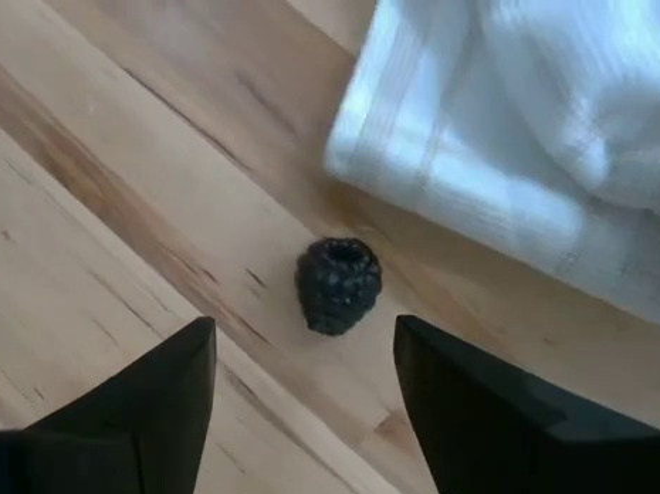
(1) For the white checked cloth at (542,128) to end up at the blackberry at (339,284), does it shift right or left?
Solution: left
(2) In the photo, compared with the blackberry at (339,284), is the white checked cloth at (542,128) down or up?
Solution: up
